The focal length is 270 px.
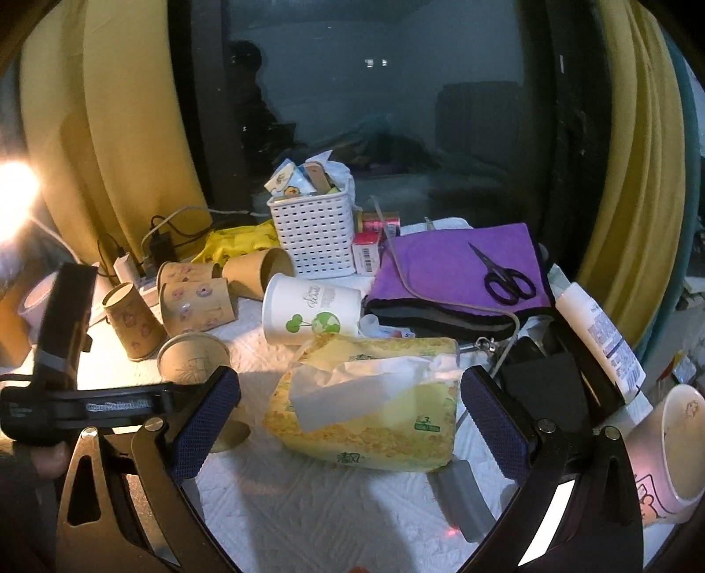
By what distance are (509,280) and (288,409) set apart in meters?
0.249

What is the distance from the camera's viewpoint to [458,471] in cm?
13.0

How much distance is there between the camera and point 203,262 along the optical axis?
352mm

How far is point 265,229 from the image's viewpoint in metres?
0.380

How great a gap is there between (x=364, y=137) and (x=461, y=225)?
0.818 ft

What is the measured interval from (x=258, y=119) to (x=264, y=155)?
0.221ft

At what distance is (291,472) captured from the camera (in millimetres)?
162

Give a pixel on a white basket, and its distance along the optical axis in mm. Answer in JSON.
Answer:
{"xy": [313, 234], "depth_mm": 329}

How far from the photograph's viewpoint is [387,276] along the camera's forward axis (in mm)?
300

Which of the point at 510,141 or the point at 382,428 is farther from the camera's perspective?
the point at 510,141

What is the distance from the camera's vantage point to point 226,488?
148 mm

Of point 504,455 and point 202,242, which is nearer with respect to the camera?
point 504,455

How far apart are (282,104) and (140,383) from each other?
469 mm

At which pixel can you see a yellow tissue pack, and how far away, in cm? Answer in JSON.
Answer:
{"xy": [375, 410], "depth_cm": 14.1}

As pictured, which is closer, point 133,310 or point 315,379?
point 315,379

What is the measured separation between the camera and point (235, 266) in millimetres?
316

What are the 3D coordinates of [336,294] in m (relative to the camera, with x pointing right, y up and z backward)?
(-0.011, -0.005, -0.240)

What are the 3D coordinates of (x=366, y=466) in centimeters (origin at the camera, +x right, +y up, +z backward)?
(1.2, -11.5, -14.8)

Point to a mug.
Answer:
[670,450]

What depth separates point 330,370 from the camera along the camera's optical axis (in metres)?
0.173
